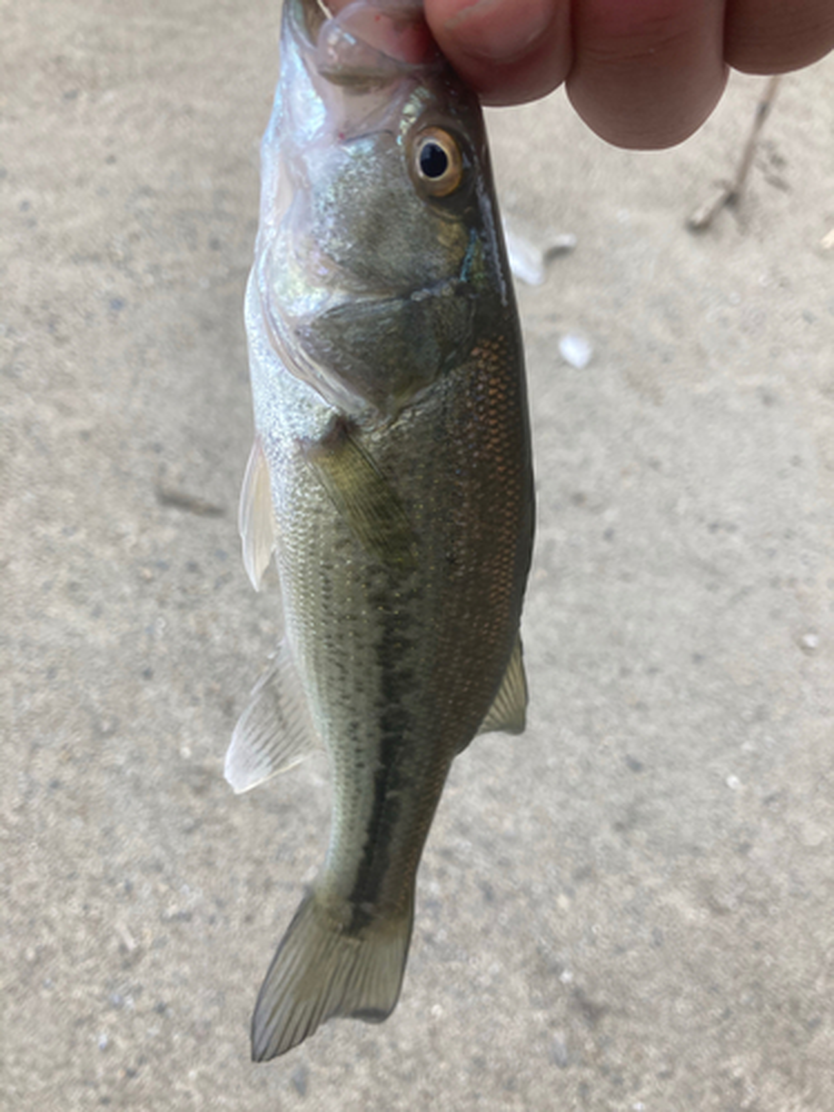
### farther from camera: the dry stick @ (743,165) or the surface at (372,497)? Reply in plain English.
I think the dry stick @ (743,165).

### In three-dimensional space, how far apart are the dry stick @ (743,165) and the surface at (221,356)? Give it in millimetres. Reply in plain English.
Best guess: 175 mm.

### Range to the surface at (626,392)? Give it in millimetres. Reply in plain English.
That's 270 mm.

